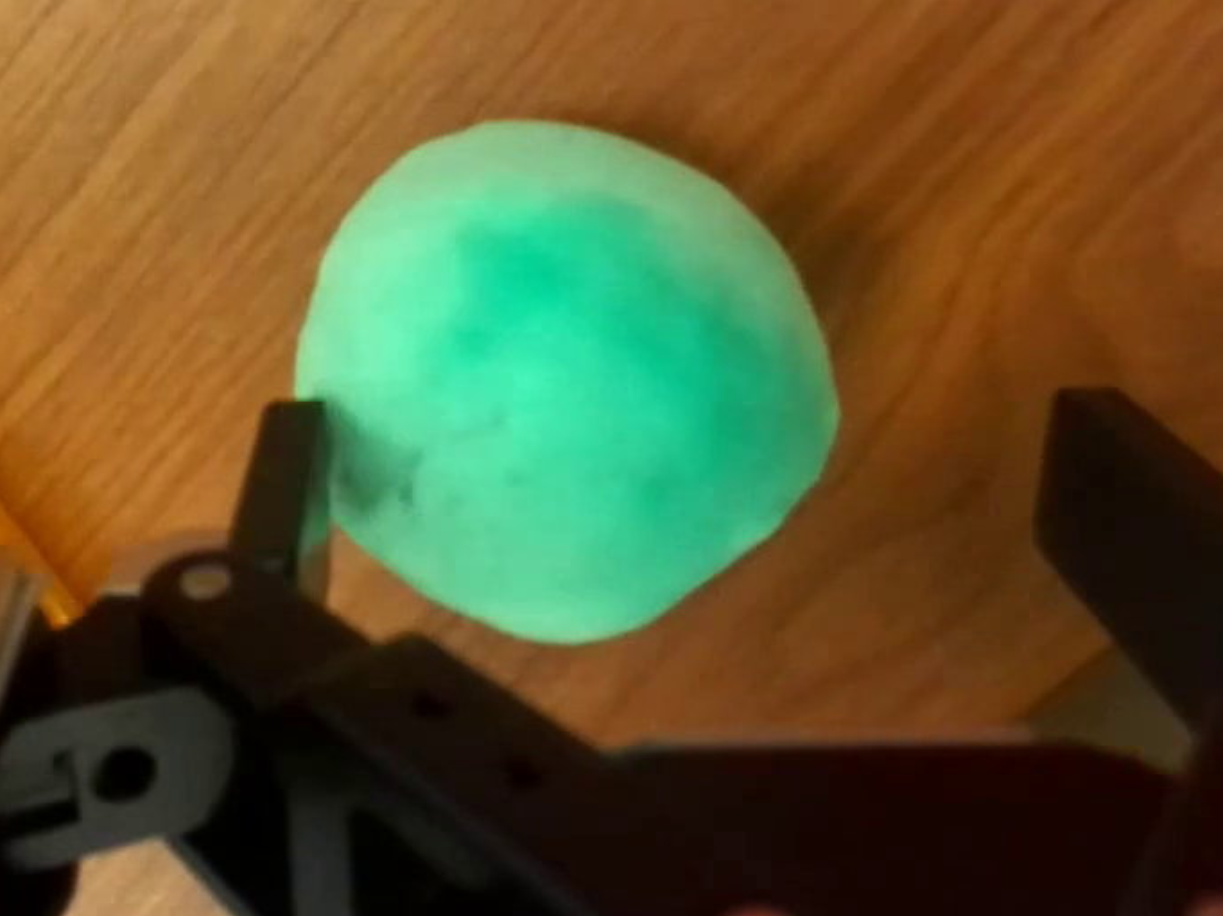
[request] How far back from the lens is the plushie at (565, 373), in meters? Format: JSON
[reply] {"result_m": 0.15}
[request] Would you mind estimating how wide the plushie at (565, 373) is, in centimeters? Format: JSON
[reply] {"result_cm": 7}
